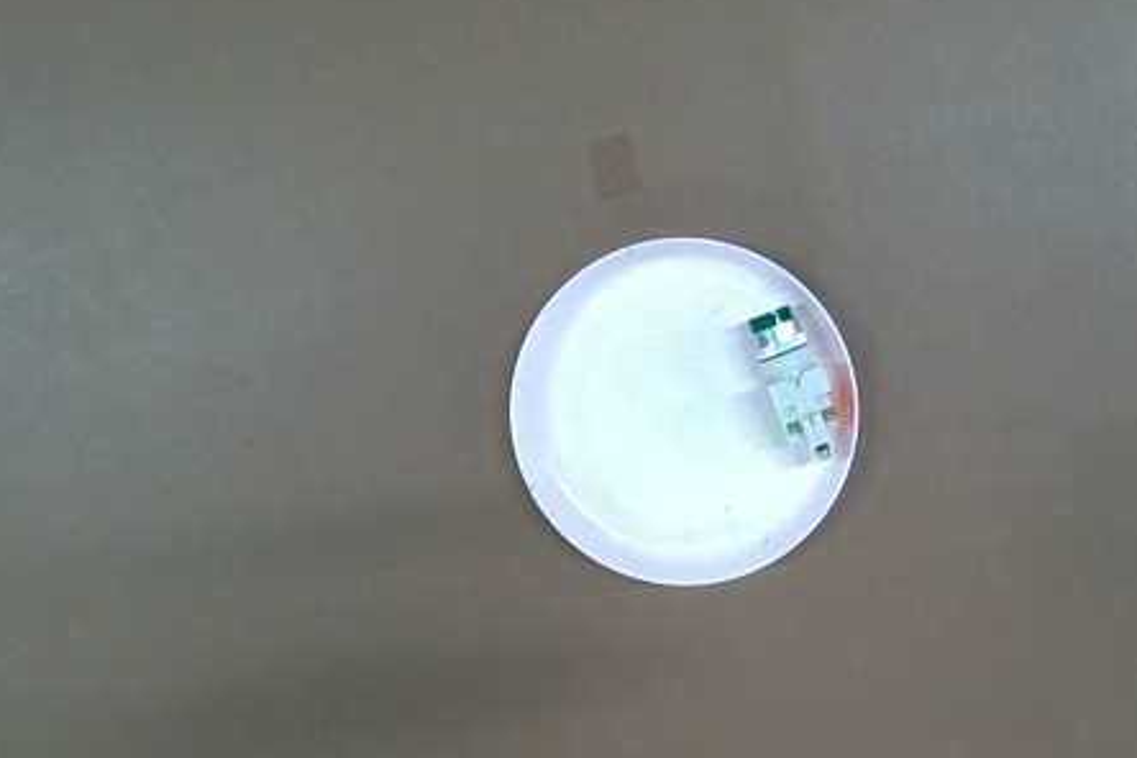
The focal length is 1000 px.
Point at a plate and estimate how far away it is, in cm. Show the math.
Pixel: (651, 449)
Edges: (510, 412), (856, 412)
Size in the image = 856 - 510 = 346 px
Real size ≈ 18.7 cm
Distance from the camera = focal length × real size / size in the image = 1000 × 18.7 / 346 = 54.0 cm
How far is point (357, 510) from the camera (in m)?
0.558
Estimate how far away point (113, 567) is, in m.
0.567
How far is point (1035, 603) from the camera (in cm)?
55.9
